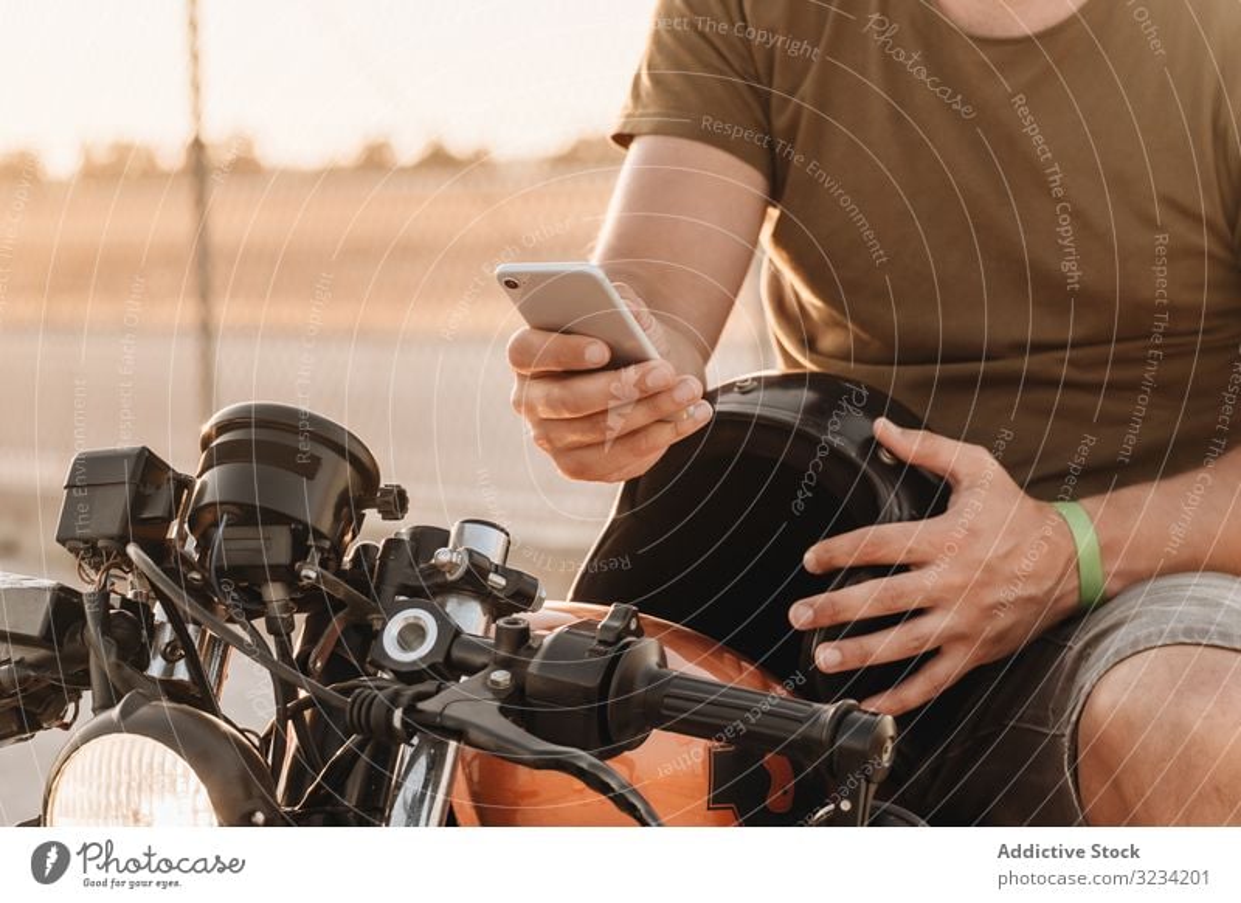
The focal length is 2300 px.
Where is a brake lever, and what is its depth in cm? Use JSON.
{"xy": [486, 731], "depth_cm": 110.8}
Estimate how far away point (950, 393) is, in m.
1.644
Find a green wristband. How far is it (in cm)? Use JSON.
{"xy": [1085, 553], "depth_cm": 152.4}
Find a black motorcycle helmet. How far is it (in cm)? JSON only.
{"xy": [762, 518], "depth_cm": 153.1}
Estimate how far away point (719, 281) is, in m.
1.747
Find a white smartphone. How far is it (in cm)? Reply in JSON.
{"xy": [576, 306], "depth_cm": 134.4}
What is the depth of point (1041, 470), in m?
1.616
